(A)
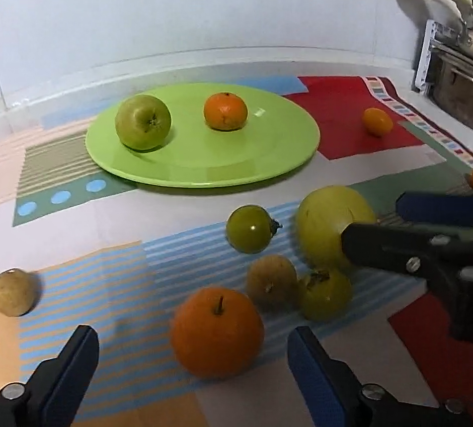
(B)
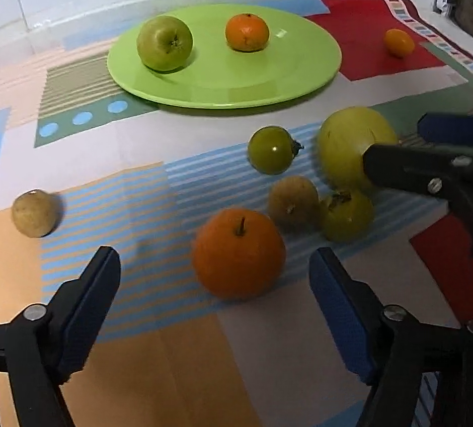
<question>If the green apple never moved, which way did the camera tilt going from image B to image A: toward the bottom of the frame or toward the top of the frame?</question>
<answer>toward the top of the frame</answer>
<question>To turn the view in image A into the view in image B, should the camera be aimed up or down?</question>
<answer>down</answer>
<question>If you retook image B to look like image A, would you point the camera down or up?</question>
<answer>up</answer>
